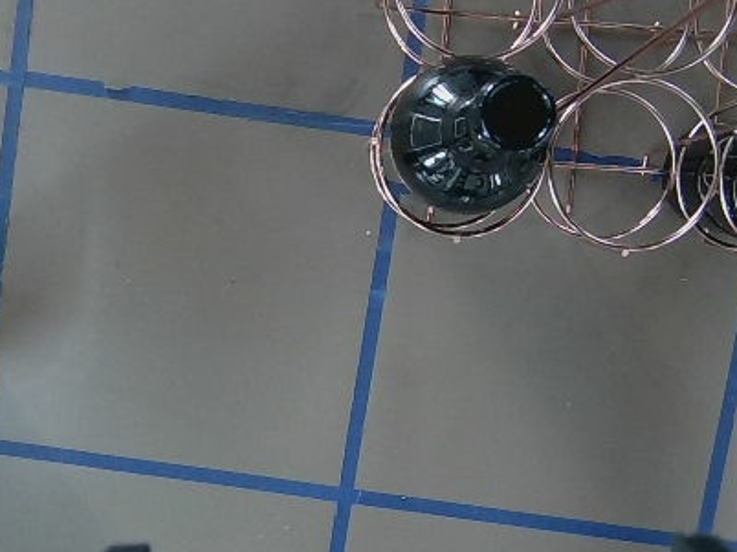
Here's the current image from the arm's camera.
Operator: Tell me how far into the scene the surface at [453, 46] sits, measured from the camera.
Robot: 52.6 centimeters
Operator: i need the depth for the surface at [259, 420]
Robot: 55.4 centimeters
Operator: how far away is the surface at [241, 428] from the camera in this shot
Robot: 55.4 centimeters
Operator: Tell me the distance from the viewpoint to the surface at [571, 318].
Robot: 54.9 centimeters
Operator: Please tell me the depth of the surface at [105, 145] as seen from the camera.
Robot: 52.8 centimeters
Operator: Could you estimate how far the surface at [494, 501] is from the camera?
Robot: 56.5 centimeters
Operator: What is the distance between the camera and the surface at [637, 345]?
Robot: 55.3 centimeters
